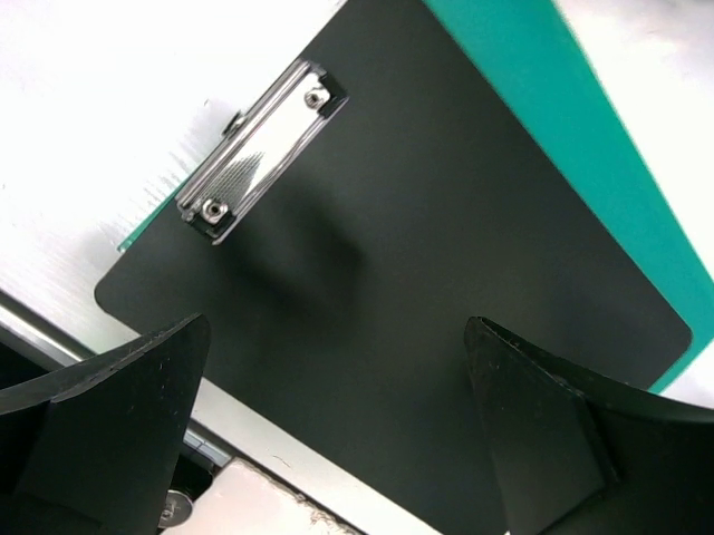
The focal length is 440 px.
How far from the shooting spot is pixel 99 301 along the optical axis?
20.9cm

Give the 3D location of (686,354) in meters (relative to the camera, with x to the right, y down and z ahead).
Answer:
(0.239, 0.057, 0.309)

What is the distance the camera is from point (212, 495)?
0.275 meters

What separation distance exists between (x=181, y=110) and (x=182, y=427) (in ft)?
0.496

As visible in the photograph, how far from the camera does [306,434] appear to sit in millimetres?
254

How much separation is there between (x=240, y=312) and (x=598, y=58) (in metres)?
0.240

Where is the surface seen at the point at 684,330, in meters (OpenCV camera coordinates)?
(0.232, 0.039, 0.302)

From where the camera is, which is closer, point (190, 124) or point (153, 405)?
point (153, 405)

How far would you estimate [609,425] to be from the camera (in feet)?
0.220

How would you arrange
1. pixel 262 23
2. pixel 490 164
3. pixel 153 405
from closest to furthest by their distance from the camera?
pixel 153 405 < pixel 262 23 < pixel 490 164

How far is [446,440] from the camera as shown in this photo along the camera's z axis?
0.923 ft

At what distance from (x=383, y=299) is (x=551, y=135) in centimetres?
13.3

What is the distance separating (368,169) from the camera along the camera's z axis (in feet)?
0.751

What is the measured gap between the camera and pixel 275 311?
0.233 metres

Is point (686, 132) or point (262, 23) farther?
point (686, 132)

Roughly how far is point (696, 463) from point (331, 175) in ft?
0.642

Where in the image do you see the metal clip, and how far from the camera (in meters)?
(259, 151), 0.212 meters

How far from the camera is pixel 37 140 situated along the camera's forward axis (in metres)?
0.201
